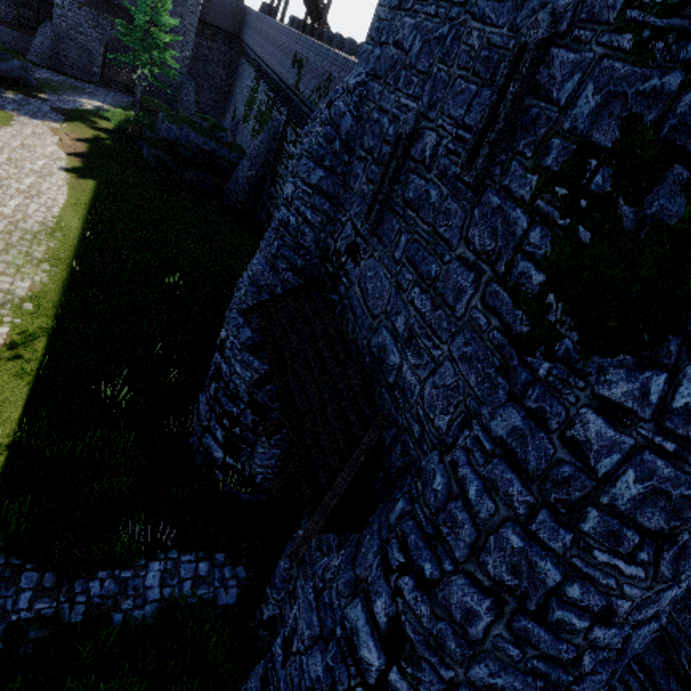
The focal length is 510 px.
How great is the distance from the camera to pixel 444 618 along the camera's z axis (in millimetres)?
5297

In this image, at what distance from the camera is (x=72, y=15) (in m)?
42.4

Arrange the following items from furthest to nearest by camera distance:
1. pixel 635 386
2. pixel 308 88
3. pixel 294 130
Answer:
pixel 294 130 → pixel 308 88 → pixel 635 386

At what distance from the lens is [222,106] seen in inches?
2007

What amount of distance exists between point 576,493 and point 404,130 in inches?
247

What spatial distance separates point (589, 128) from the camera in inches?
187

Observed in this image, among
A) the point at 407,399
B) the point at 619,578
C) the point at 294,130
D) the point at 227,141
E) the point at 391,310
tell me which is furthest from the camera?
the point at 227,141

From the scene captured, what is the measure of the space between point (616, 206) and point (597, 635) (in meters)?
3.98

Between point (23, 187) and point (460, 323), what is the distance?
2370 cm

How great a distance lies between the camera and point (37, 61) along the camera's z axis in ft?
141

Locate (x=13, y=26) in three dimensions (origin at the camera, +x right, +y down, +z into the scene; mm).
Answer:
(-26522, -26013, 44192)

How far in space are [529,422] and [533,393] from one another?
0.29 m

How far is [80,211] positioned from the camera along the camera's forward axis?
2363 centimetres

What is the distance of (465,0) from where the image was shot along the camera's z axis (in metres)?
7.25

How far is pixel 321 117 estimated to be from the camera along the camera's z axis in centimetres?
1107

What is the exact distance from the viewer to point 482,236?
19.9 ft

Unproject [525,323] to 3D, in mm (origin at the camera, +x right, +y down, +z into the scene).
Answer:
(1929, -240, 5199)

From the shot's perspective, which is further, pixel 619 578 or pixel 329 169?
pixel 329 169

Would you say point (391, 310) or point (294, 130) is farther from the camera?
point (294, 130)

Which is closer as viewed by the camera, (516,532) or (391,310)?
(516,532)

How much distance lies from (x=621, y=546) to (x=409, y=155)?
6.37m

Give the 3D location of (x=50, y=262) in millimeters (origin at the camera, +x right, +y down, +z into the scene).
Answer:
(-10194, -2963, 19250)

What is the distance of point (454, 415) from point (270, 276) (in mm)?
7085
